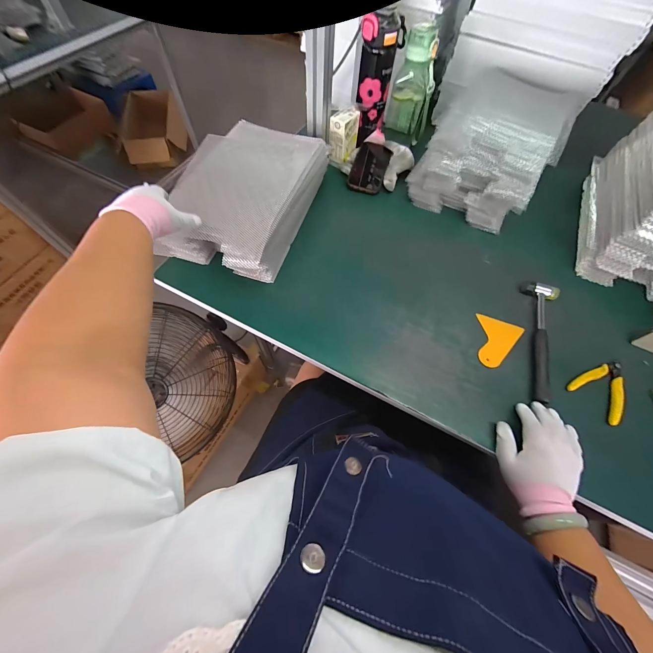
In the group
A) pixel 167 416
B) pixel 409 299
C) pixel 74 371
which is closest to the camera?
pixel 74 371

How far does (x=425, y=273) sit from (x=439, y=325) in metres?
0.118

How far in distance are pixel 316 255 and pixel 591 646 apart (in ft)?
1.964

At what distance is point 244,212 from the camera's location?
1.689 feet

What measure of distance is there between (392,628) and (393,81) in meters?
0.864

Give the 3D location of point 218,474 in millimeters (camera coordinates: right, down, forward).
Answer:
(-397, 543, 1026)

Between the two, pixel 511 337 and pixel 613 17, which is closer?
pixel 511 337

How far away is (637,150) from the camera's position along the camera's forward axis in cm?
56.2

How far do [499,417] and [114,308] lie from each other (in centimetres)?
53.3

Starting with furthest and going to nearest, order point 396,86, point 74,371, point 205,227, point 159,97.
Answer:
1. point 159,97
2. point 396,86
3. point 205,227
4. point 74,371

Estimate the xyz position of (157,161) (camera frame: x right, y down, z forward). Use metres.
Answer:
(-1.035, -1.011, 1.704)

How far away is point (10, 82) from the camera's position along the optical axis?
2.971 feet

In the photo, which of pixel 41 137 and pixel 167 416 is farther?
pixel 41 137

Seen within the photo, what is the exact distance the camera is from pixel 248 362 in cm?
103.9

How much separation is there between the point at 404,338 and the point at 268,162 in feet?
1.471

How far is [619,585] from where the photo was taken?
0.992ft

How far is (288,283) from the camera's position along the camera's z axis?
1.935 ft

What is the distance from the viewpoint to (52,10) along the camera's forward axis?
3.206 ft

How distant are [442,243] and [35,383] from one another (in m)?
0.651

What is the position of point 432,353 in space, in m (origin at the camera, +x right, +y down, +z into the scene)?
(0.187, 0.047, 0.492)

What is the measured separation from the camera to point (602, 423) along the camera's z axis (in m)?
0.444

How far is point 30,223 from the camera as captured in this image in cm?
113.5

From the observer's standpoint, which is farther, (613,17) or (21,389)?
(613,17)
